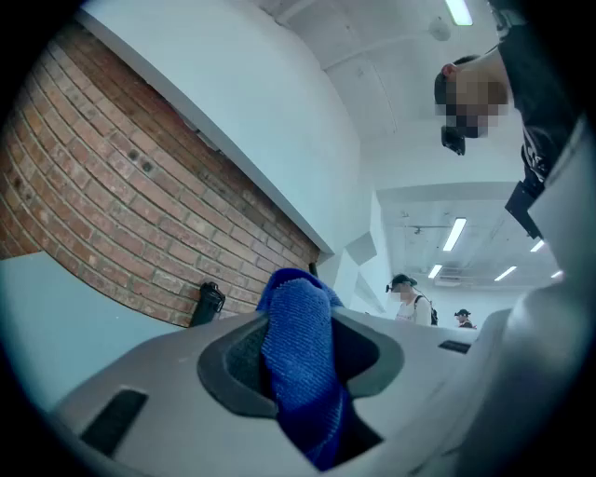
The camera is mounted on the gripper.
<question>What's the range from the camera to point [347, 234], in cm? Round it. Tell me briefly.</question>
<answer>101 cm, roughly.</answer>
<question>Of point [411, 240] and point [361, 145], which has the smaller depth? Answer in a sentence.</question>
<answer>Point [361, 145] is closest.</answer>
<question>Distance of point [327, 105] from the lens, in cm? Round it. Answer in a sentence.</question>
<answer>That's 99 cm.</answer>
<question>which is deeper point [234, 238] or point [396, 138]
Tell me briefly.</question>
<answer>Point [396, 138], by depth.</answer>
<question>Where along the depth axis is point [229, 270], counting from the camera, in cm? Round it. Answer in a sentence.</question>
<answer>Point [229, 270] sits about 56 cm away.</answer>
